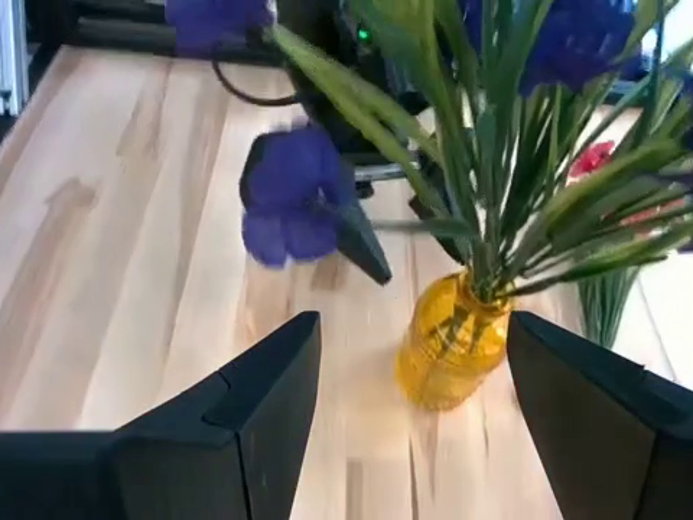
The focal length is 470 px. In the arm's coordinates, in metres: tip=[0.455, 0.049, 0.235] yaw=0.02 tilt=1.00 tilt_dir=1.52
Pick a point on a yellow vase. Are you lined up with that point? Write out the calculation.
Yellow vase: at (452, 348)
Where the gripper would land if lowered straight down: (355, 503)
Error right in the picture ≈ 0.045 m
Error up in the picture ≈ 0.065 m
Picture right, in the arm's axes = (cos(yaw), sin(yaw)) = (cos(0.02), sin(0.02)) = (1.000, 0.020)
Picture up, in the arm's axes = (-sin(yaw), cos(yaw)) = (-0.020, 1.000)
Move = error right × picture right + error up × picture up = 0.045 × (1.000, 0.020) + 0.065 × (-0.020, 1.000) = (0.044, 0.066) m
New position = tip + move = (0.455, 0.049) + (0.044, 0.066) = (0.499, 0.115) m
Distance to move = √(0.044² + 0.066²) = 0.079 m
Lined up (within 0.02 m)? 0.079 ≥ 0.02, so no
